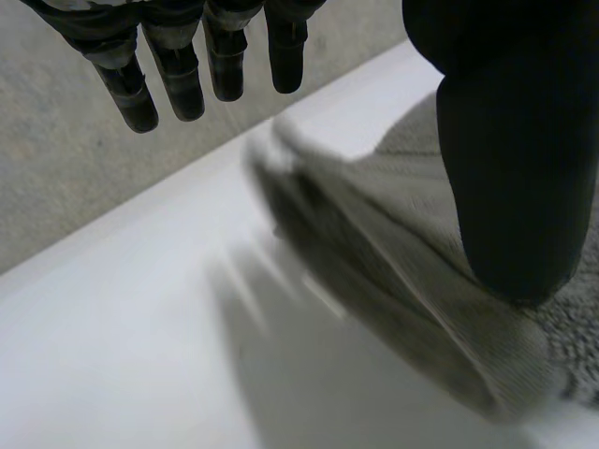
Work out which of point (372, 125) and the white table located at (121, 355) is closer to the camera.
white table located at (121, 355)
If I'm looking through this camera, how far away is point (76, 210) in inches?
23.8
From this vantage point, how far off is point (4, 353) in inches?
14.4
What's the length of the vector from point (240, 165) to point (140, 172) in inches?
8.0
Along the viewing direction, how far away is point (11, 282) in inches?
20.5
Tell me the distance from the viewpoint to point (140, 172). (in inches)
24.6
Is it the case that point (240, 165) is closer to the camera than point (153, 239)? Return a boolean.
False
